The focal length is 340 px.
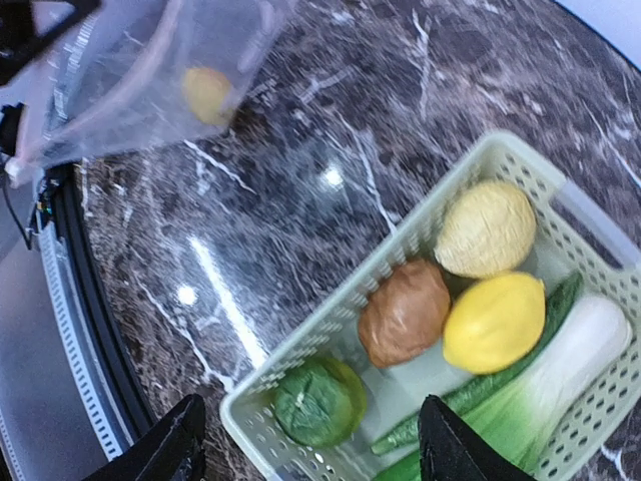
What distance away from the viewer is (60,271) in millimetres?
432

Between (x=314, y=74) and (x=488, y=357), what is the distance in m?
0.337

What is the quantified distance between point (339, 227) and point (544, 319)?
0.194 m

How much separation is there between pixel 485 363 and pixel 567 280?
10.9 centimetres

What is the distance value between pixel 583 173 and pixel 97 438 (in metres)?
0.650

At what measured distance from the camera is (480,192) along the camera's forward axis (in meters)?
0.222

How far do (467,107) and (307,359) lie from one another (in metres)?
0.280

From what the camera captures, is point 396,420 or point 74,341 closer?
point 396,420

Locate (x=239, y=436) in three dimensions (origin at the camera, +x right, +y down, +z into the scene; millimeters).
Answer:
(-51, 139, 214)

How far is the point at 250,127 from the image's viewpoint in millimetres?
375

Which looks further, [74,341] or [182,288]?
[74,341]

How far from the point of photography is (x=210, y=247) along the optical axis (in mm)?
355

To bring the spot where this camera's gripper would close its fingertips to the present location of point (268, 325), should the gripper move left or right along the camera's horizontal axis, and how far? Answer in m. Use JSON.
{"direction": "left", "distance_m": 0.040}

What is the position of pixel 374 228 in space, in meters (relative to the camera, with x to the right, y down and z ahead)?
(0.057, -0.011, 0.307)

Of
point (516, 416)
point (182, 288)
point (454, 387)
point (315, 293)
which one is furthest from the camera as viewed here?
point (182, 288)

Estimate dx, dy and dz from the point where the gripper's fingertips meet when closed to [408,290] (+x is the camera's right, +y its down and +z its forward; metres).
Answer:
(0.067, -0.018, 0.136)

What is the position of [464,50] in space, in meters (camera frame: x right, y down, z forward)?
(0.171, -0.213, 0.317)

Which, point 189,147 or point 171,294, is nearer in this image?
point 171,294

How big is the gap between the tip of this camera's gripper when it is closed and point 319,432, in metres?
0.160

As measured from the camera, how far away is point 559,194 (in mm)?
195

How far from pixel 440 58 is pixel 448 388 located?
0.332 metres

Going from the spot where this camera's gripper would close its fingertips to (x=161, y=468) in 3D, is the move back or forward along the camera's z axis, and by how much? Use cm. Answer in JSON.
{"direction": "back", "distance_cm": 3.2}

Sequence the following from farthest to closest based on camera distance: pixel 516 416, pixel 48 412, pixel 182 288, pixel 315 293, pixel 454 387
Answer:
pixel 48 412 > pixel 182 288 > pixel 315 293 > pixel 454 387 > pixel 516 416

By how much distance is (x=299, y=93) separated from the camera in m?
0.366

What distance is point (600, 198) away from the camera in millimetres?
244

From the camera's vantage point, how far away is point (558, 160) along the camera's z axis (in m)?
0.265

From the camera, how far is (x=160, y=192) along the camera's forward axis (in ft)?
1.297
